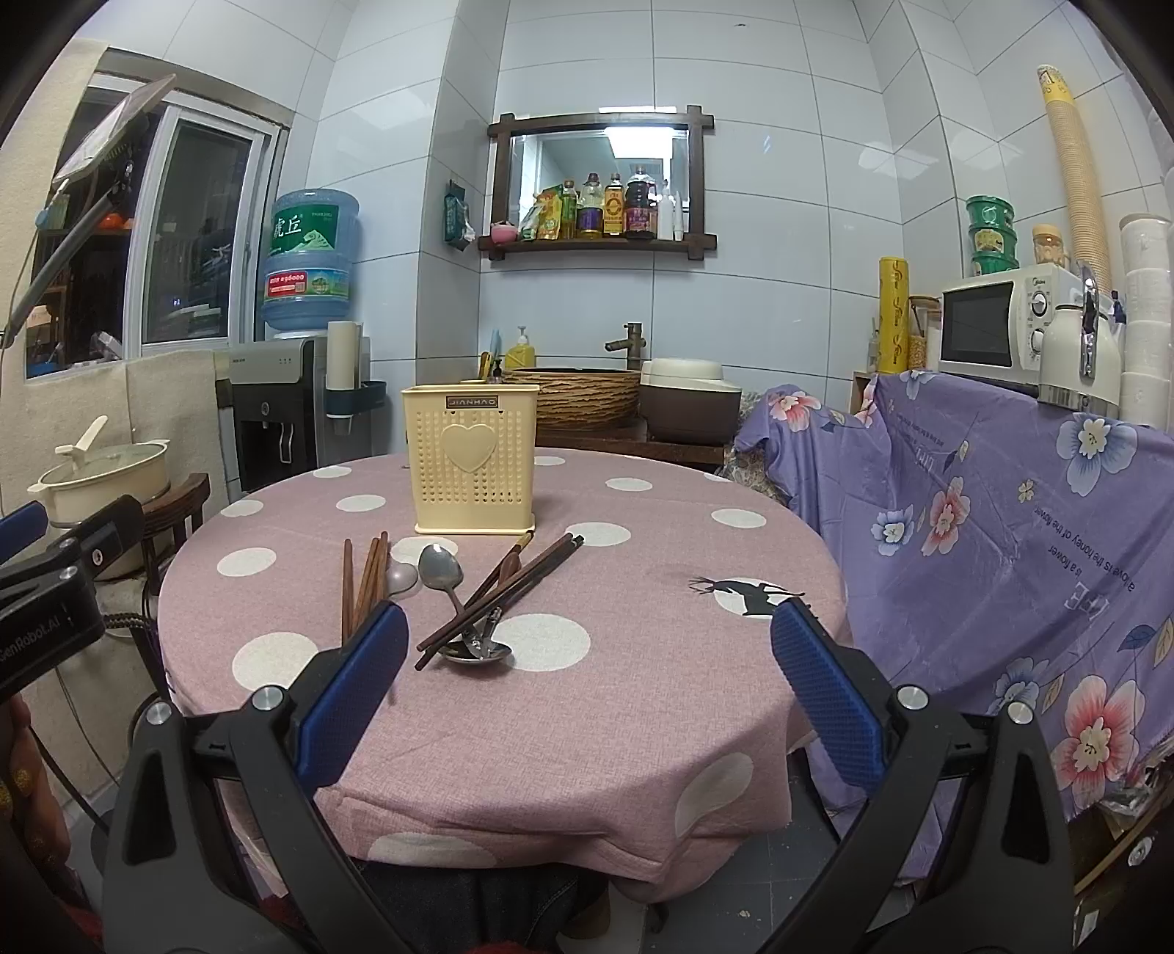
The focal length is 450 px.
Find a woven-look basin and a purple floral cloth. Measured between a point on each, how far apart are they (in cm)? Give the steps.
Woven-look basin: at (577, 398), depth ≈ 105.9 cm
Purple floral cloth: at (939, 492), depth ≈ 71.4 cm
Difference across the image ≈ 77.1 cm
Depth difference = 105.9 − 71.4 = 34.5 cm
Total distance = √(difference across the image² + depth difference²) = √(77.1² + 34.5²) = 84.5 cm
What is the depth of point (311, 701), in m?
0.064
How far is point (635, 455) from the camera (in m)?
1.016
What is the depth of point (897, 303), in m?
1.008
